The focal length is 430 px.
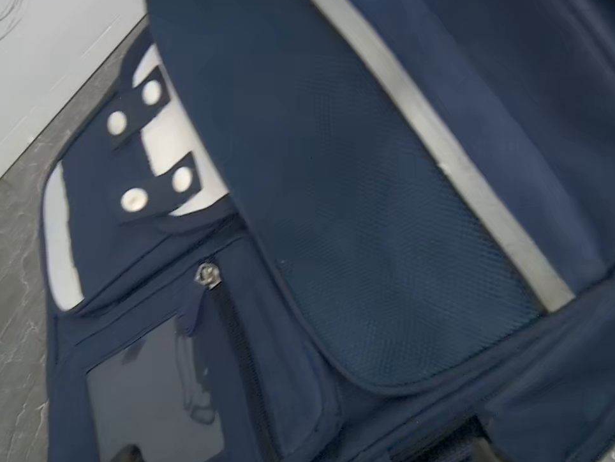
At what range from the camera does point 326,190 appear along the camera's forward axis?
0.17 m

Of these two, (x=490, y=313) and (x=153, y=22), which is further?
(x=153, y=22)

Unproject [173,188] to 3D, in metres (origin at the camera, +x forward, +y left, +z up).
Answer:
(0.238, 0.075, 0.022)

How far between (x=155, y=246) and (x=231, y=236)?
0.05 m

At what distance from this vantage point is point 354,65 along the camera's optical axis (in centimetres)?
15.6

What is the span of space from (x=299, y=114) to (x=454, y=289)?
8.9 centimetres

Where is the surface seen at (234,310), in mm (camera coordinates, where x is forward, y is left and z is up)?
(208, 35, -36)

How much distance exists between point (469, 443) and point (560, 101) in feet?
0.35

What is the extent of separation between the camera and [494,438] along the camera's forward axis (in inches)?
5.69

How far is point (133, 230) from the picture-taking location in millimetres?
249

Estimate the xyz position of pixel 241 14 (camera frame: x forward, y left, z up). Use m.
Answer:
(0.187, 0.029, 0.089)

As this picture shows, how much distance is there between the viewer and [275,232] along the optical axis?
0.613 ft

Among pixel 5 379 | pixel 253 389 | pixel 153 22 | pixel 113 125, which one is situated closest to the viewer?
pixel 253 389

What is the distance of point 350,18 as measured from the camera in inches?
5.71

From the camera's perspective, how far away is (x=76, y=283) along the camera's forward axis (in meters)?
0.26

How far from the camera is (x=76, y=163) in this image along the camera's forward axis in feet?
0.94

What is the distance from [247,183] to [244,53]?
0.05 meters

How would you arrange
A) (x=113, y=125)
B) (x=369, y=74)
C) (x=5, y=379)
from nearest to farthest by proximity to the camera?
1. (x=369, y=74)
2. (x=113, y=125)
3. (x=5, y=379)

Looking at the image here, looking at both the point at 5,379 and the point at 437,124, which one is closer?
the point at 437,124

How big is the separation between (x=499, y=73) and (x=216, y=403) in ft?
0.54

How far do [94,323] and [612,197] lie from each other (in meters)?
0.26

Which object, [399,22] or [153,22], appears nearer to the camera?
[399,22]

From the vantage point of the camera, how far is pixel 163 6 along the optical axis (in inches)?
8.39
